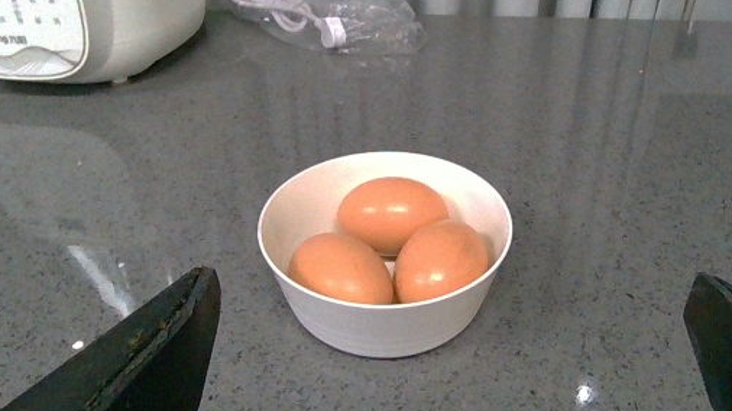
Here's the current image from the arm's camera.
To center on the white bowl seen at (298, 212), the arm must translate left.
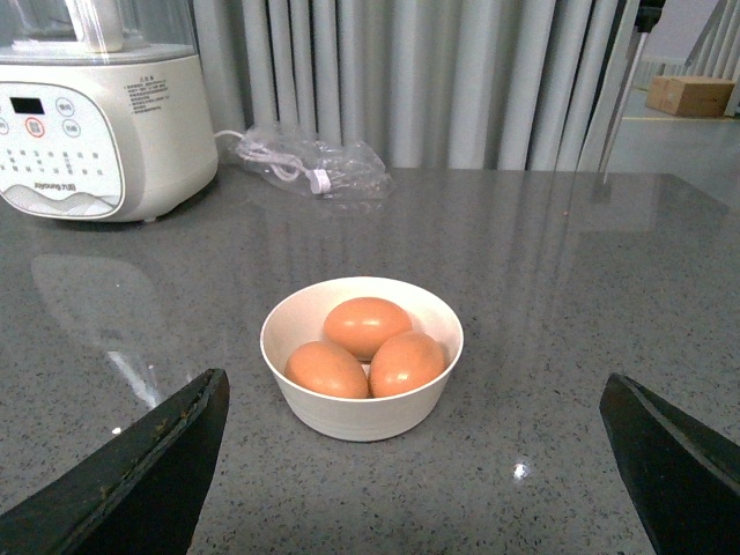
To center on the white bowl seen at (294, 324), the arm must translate left.
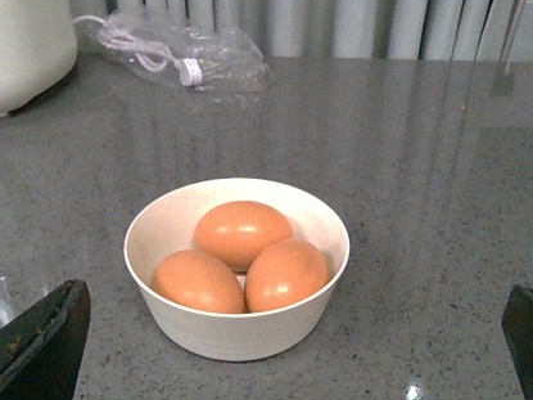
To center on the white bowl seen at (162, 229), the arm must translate left.
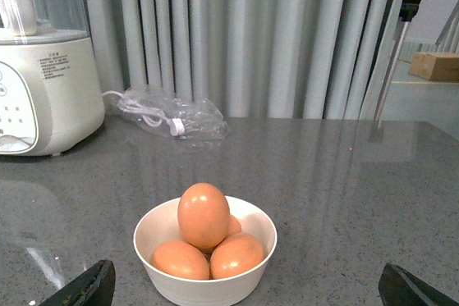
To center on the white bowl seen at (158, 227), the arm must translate left.
